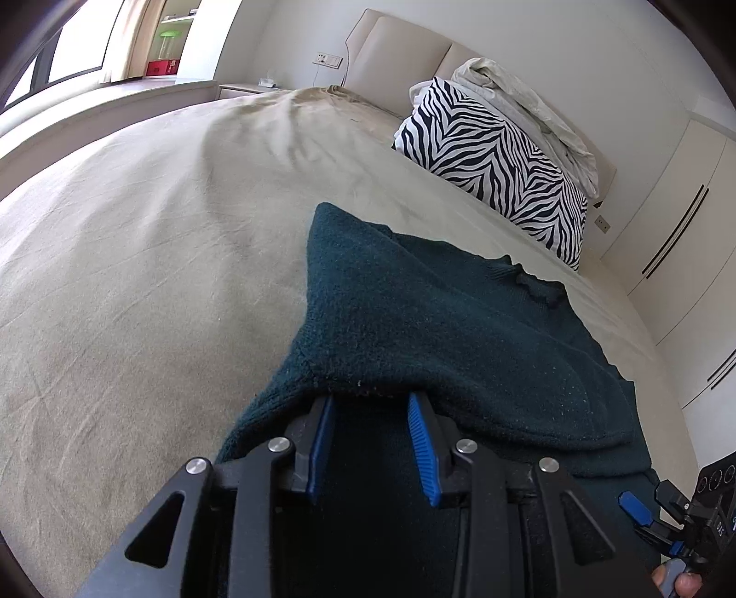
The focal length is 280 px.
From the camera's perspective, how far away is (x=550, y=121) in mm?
553

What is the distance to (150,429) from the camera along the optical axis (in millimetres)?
74

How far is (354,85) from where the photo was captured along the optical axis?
1146 millimetres

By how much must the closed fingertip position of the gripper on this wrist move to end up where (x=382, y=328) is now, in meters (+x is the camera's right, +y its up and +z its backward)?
(0.007, 0.030, -0.009)

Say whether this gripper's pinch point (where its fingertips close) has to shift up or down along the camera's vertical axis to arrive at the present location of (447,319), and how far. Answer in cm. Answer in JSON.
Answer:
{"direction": "up", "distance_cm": 3.5}

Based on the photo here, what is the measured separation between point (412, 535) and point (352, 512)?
0.099 feet

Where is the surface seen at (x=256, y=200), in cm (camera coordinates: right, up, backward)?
(-8.8, 9.3, -19.4)

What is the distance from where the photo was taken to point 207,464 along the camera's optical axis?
0.065 metres

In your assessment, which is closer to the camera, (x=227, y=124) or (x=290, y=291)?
(x=290, y=291)

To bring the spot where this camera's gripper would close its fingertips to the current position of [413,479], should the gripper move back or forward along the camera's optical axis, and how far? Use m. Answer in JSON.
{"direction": "back", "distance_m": 0.020}

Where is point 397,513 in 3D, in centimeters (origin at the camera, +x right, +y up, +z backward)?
(1.2, -8.2, -9.9)

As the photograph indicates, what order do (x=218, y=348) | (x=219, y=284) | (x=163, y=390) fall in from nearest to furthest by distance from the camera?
(x=163, y=390) < (x=218, y=348) < (x=219, y=284)

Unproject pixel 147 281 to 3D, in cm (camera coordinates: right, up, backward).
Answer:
(-11.2, 1.9, -10.9)

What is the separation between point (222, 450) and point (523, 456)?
0.159 m

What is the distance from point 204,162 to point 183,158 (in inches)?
0.98

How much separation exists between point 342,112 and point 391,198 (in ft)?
1.981

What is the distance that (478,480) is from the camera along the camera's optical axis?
0.204 feet

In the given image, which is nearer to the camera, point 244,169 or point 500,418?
point 500,418

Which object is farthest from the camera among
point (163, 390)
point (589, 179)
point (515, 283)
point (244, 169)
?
point (589, 179)

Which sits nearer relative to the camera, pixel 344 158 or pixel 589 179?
pixel 344 158

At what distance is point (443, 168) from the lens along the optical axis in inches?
21.79

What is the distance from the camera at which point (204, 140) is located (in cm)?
22.0

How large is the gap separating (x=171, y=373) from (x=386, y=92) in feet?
5.365

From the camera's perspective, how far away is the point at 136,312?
9.8 centimetres

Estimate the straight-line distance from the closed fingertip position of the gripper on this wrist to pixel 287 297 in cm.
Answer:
6.5

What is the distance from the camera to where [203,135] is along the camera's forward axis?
0.227m

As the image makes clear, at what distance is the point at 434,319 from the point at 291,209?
0.460 feet
